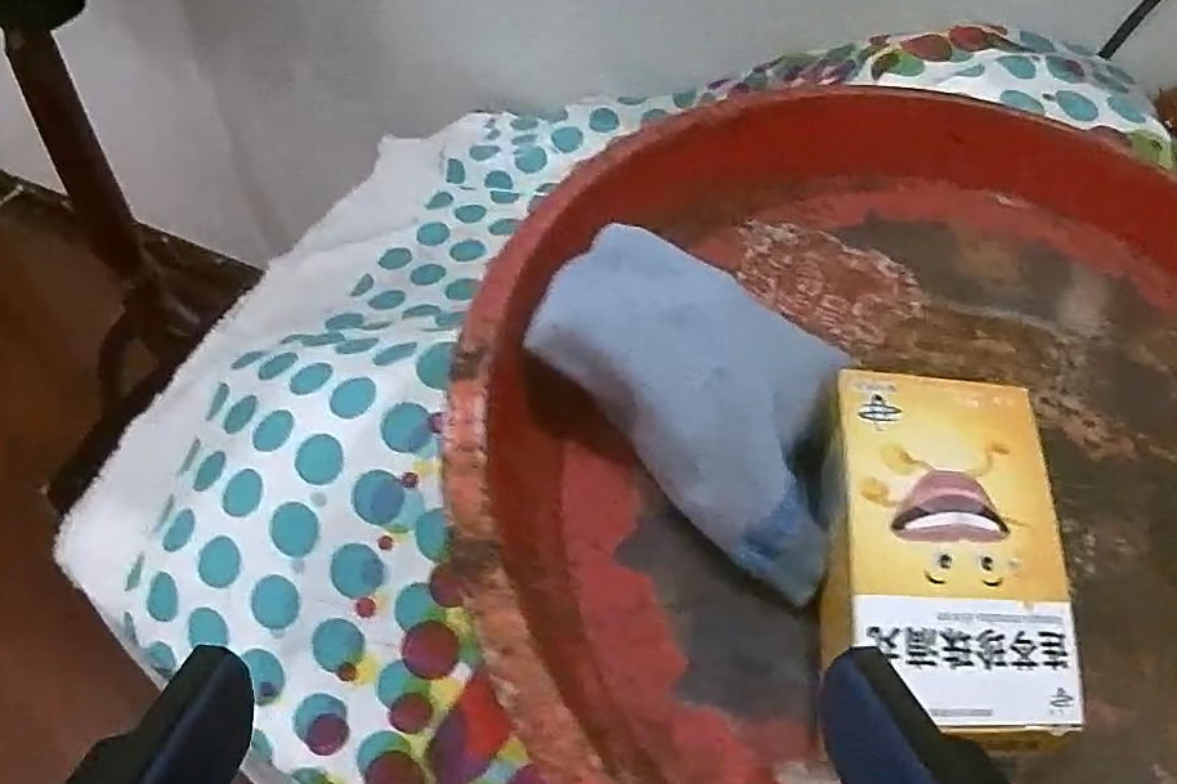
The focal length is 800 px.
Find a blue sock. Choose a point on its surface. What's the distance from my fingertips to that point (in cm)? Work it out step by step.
Where the fingertips would meet: at (534, 645), depth ≈ 13.1 cm
Blue sock: at (674, 371), depth ≈ 17.7 cm
Forward = object depth - fingertip depth = 17.7 - 13.1 = 4.6 cm
Right of the fingertips ≈ 3.1 cm
Down from the fingertips ≈ -5.0 cm
Straight-line distance = √(forward² + right² + down²) = √(4.6² + 3.1² + (-5.0)²) = 7.5 cm
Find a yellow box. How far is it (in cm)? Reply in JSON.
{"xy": [944, 549], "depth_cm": 14.7}
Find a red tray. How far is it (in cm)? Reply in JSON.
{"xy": [989, 131], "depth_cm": 27.1}
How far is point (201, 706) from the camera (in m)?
0.089
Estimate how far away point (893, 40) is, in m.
0.367
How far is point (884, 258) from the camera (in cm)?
26.1
